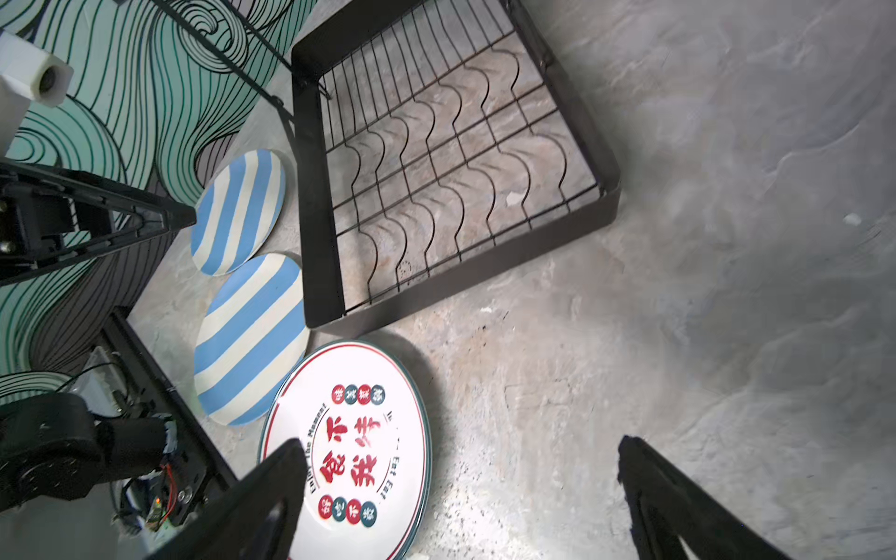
Where is the dish rack at 458,170 relative to the blue-and-cream striped plate at 253,331 in the image, left or right?
Answer:
right
On screen, relative to the blue-and-cream striped plate at 253,331, is the dish rack at 458,170 up or down?
Answer:
up
